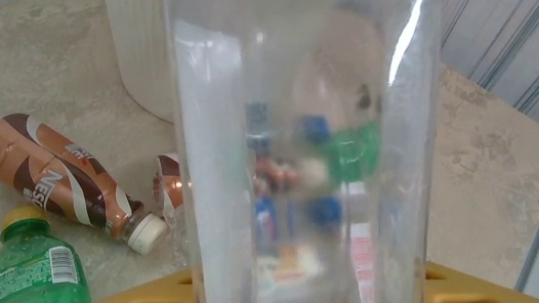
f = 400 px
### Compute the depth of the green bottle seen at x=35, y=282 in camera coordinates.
26.3 cm.

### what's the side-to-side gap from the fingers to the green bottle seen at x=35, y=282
Left 18.3 cm.

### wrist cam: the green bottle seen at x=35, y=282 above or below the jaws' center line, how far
Down 13.5 cm.

